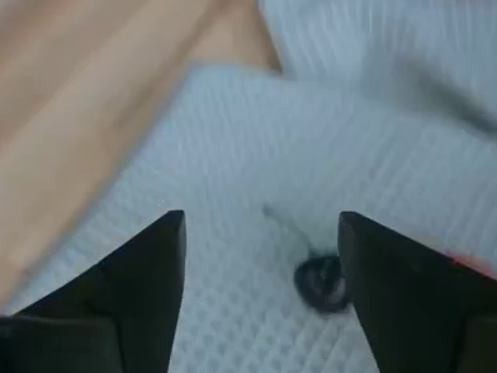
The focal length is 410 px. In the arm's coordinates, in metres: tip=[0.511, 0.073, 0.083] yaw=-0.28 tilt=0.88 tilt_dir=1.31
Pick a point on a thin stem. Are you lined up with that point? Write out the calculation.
Thin stem: at (269, 209)
Spot straight below the gripper: (261, 292)
Error right in the image ≈ 0.005 m
Error up in the image ≈ 0.037 m
Image right, in the arm's axes = (cos(yaw), sin(yaw)) = (cos(-0.28), sin(-0.28)) = (0.961, -0.276)
Image up, in the arm's axes = (-sin(yaw), cos(yaw)) = (0.276, 0.961)
Move = error right × image right + error up × image up = 0.005 × (0.961, -0.276) + 0.037 × (0.276, 0.961) = (0.015, 0.034) m
New position = tip + move = (0.511, 0.073) + (0.015, 0.034) = (0.526, 0.107) m
Length of the move = √(0.015² + 0.034²) = 0.037 m
Lined up (within 0.02 m)? 0.037 ≥ 0.02, so no
